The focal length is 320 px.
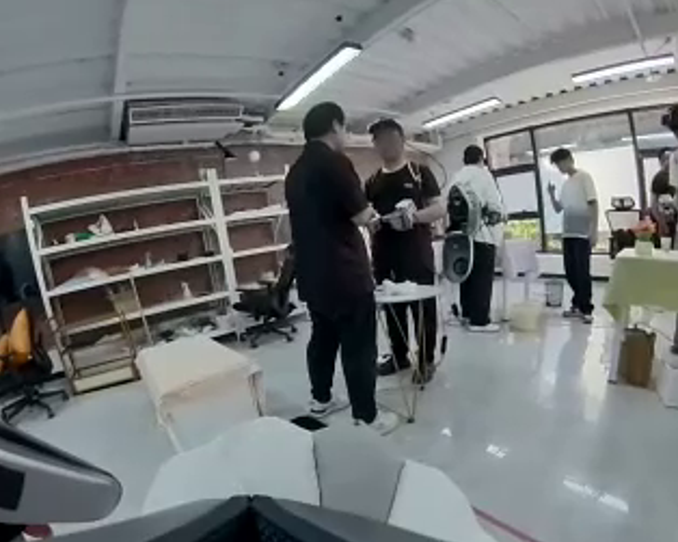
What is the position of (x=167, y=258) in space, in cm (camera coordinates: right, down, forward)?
(-202.7, -21.6, 358.3)

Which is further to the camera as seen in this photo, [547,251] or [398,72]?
[547,251]

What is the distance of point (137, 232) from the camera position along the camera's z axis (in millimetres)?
2889

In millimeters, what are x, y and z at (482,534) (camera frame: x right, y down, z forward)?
(349, 547, 568)

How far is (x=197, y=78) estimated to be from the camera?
9.786 feet

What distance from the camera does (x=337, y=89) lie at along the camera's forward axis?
403.9 centimetres

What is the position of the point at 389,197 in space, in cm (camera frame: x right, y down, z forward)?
(31.8, -45.6, 209.6)

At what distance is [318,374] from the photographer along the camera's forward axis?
1.676 metres

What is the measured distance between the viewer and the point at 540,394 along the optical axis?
176.7cm

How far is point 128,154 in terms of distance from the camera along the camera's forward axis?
3380 mm

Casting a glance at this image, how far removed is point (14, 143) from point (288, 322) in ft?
12.827

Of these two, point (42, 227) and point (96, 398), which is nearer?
point (96, 398)

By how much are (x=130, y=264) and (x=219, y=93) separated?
2.115m

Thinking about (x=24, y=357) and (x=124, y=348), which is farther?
(x=124, y=348)

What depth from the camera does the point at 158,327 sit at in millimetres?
3479

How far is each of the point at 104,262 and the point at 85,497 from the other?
3.934 metres

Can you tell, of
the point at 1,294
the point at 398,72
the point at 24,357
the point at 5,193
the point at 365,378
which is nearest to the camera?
the point at 365,378

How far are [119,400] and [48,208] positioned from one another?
1993 mm

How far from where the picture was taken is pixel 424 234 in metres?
2.040

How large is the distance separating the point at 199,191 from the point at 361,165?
265.9 cm

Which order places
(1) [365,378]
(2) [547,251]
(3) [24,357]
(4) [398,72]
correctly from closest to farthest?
(1) [365,378] < (3) [24,357] < (4) [398,72] < (2) [547,251]

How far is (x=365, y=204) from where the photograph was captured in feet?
4.720

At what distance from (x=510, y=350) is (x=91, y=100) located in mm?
4046
